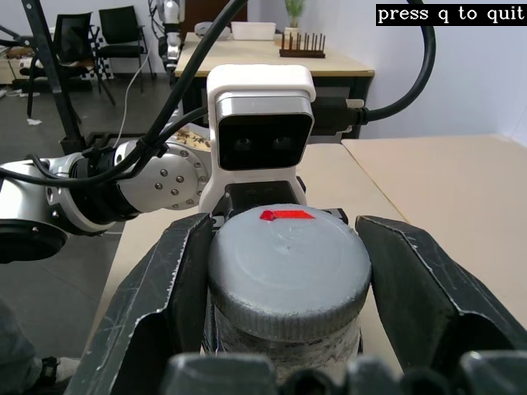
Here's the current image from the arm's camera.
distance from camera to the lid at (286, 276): 82 mm.
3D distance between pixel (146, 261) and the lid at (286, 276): 34 mm.
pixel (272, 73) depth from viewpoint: 140 mm.
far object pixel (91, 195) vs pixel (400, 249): Pixel (91, 195).
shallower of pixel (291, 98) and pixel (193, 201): Pixel (291, 98).
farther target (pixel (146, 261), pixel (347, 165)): Pixel (347, 165).
